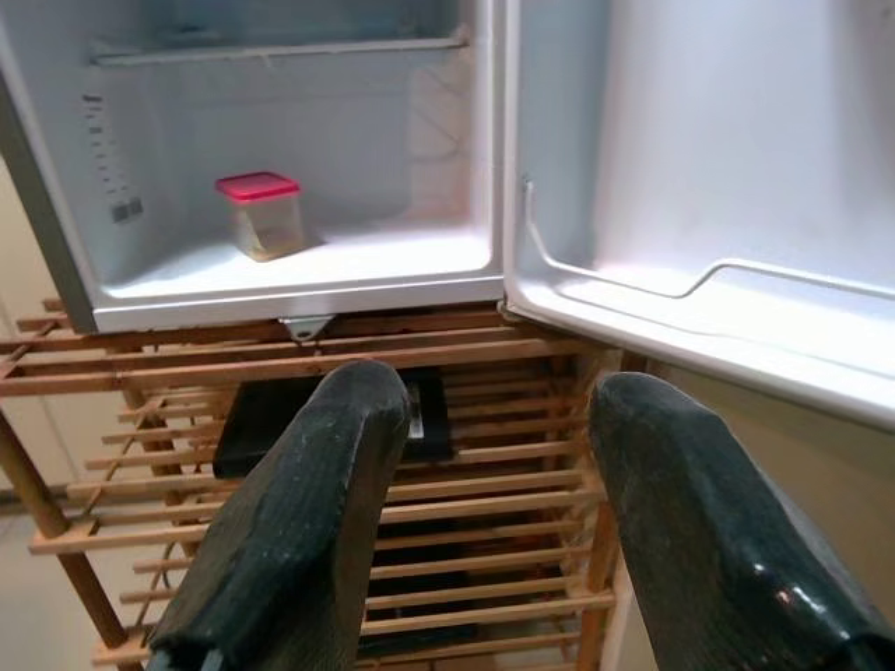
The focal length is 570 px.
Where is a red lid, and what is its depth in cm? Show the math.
Pixel: (258, 186)
Edges: (222, 191), (294, 181)
Size in the image = sqrt((294 - 222)**2 + (191 - 181)**2) = 73 px
Real size ~ 6.8 cm
Distance from the camera = focal length * real size / size in the image = 570 * 6.8 / 73 = 53.1 cm
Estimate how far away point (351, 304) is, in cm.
51.2
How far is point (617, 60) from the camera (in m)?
0.346
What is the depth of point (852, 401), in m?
0.268
